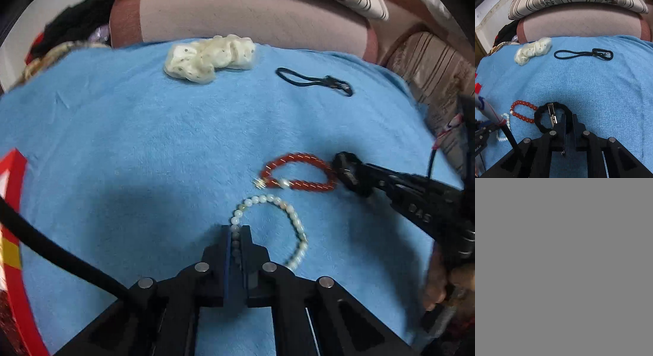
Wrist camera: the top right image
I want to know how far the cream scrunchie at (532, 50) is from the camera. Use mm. Its depth is about 217 mm.
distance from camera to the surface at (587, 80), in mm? Roughly 148 mm from the viewpoint.
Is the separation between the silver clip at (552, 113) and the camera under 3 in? Nope
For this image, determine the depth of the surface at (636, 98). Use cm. The surface at (636, 98) sits about 10.2 cm away.
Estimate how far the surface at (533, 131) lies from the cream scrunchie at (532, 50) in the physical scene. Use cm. Somewhere around 21.1 cm.
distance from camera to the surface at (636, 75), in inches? I'd say 4.8 in.
